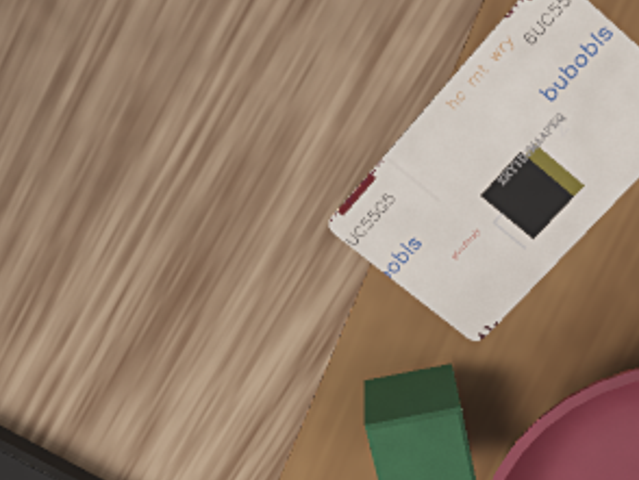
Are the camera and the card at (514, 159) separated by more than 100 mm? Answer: yes
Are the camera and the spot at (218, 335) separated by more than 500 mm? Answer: no
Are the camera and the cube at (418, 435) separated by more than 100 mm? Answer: yes
